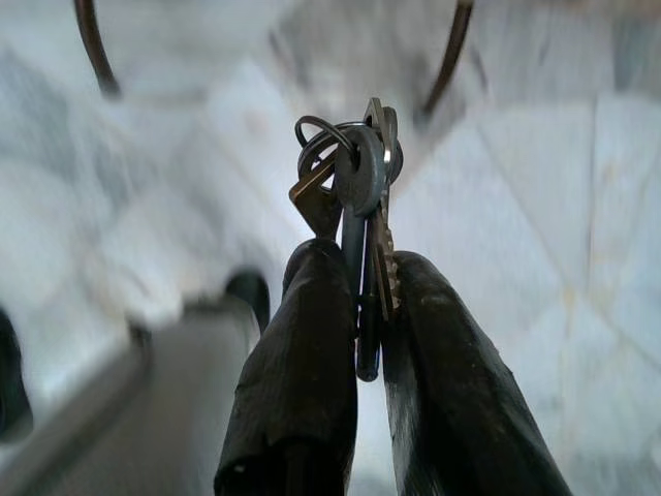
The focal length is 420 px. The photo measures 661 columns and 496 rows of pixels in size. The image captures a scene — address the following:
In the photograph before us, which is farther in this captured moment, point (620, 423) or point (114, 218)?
point (620, 423)

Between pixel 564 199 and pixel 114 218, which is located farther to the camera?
pixel 564 199

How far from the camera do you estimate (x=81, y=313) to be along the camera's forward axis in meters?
0.60

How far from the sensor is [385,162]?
8.7 cm

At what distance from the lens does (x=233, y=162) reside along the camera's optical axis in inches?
24.56

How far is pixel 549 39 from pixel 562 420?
0.66m

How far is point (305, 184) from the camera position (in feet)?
0.34

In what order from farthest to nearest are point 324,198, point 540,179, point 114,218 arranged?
1. point 540,179
2. point 114,218
3. point 324,198

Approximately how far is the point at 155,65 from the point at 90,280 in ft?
1.08

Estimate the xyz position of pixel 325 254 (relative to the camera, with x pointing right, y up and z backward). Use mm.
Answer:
(0, -2, -81)

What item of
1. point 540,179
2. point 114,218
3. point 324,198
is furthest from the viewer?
point 540,179

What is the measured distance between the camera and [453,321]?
0.06 metres

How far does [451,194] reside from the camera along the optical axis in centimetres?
66.9

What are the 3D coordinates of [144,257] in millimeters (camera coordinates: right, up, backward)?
(-265, -22, -609)

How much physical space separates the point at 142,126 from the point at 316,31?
302 mm

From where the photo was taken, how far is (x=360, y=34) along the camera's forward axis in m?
0.65

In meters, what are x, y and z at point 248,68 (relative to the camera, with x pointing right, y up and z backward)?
(-0.114, 0.264, -0.626)

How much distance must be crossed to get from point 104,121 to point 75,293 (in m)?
0.25

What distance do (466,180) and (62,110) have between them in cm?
61.8

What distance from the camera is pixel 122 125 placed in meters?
0.60

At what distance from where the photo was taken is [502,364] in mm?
62

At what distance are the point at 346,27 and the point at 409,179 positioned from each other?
0.842 feet

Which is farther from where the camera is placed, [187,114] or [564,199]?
[564,199]
